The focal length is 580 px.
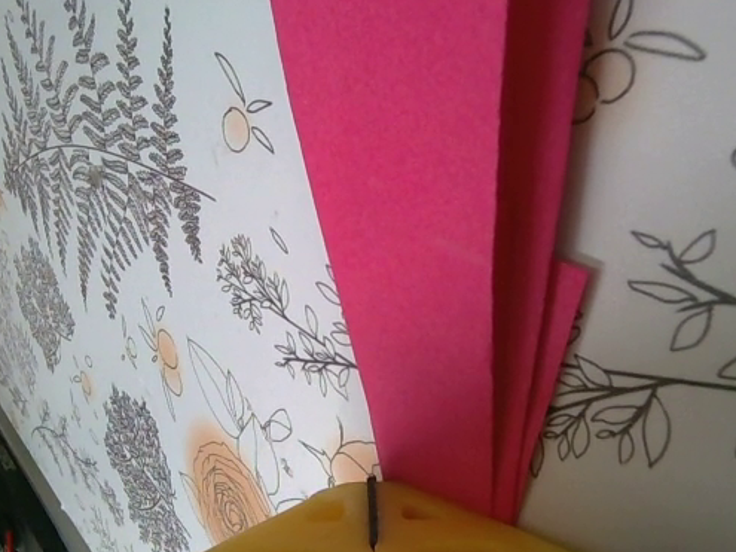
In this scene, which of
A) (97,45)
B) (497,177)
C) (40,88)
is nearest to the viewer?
(497,177)

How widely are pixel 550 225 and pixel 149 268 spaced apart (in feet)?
0.362

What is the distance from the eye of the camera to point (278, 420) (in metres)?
0.113

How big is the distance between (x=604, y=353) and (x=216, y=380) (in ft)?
0.300

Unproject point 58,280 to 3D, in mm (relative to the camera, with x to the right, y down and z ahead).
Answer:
(-109, 2, 203)

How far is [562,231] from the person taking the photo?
0.062 metres

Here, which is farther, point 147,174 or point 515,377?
point 147,174

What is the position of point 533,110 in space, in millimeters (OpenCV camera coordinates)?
(17, -17, 59)

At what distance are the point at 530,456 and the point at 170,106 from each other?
96 millimetres

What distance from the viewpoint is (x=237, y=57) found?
99mm

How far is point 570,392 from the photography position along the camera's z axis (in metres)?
0.065

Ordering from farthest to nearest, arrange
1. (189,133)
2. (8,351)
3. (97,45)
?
1. (8,351)
2. (97,45)
3. (189,133)

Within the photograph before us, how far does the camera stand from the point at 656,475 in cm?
6.0

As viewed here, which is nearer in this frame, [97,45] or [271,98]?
[271,98]

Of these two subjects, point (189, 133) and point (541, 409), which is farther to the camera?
point (189, 133)

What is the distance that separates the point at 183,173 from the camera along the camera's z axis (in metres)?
0.120

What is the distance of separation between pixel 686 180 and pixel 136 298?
0.137 meters

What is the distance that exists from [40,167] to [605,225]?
19.0 cm

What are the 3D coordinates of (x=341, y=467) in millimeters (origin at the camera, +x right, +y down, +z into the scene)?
(-5, 34, 101)

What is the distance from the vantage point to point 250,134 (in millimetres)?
101

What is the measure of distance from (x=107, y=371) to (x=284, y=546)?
5.42 inches

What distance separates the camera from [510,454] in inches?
2.80

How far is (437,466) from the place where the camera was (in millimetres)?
80
